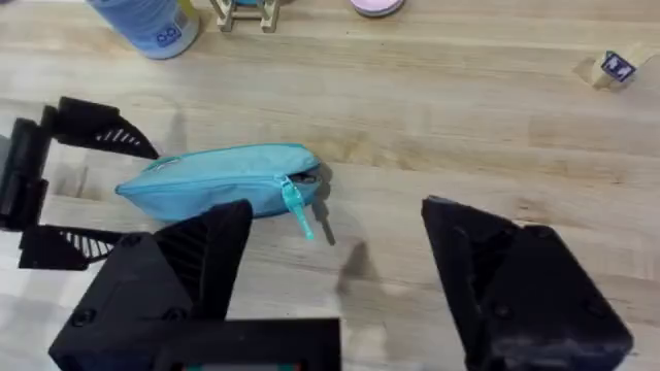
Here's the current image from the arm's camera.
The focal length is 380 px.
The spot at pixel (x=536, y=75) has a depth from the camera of 470 mm.
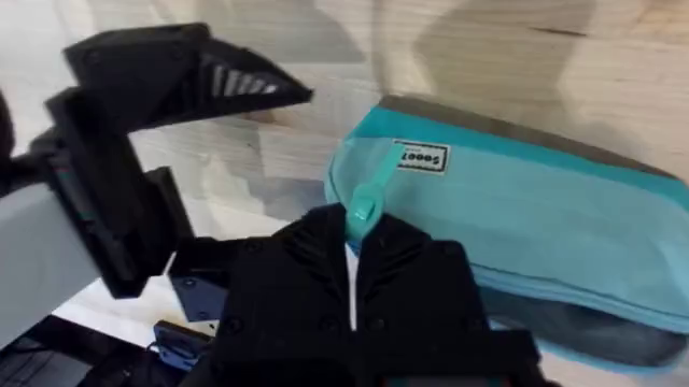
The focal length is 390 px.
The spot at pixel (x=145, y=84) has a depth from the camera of 171 mm.
